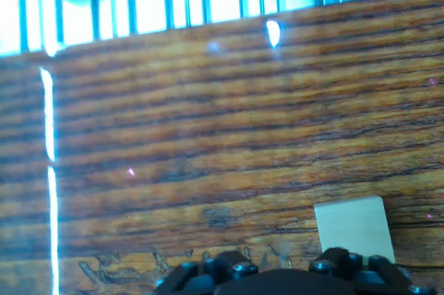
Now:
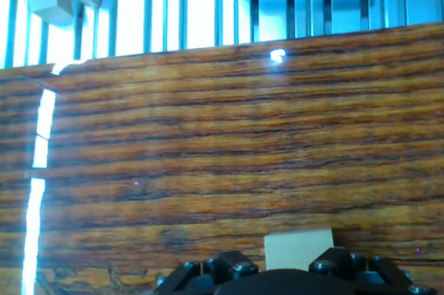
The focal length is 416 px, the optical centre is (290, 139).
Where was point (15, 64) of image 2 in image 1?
[31, 46]
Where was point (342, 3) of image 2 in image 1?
out of view
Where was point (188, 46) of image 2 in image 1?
[213, 18]
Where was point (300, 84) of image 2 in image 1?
[332, 53]
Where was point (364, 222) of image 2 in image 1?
[405, 188]
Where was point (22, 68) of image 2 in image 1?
[39, 52]
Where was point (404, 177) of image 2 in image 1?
[442, 141]
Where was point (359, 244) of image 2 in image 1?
[402, 210]
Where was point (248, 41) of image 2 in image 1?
[275, 11]
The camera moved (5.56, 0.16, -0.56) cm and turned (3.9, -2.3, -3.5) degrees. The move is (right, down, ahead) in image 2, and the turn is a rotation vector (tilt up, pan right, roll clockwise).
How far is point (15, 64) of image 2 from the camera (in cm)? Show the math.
In image 1: (31, 46)
Lens distortion: small
Corrected for the turn = (31, 46) rotated by (-3.9, 2.3, 3.5) degrees = (62, 63)
Parallax in x = 62 - 15 = 47 px
Pixels from centre = 62 - 290 = -228 px
Depth = (focal length * move right - pixels from centre * move ahead) / parallax = (416 * 5.56 - (-228) * (-0.56)) / 47 = (2312.96 - 127.68) / 47 = 2185.28 / 47 = 46.5 cm
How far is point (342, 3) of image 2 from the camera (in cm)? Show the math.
In image 1: out of view, so can't triangulate
Depth ~ 45.8 cm
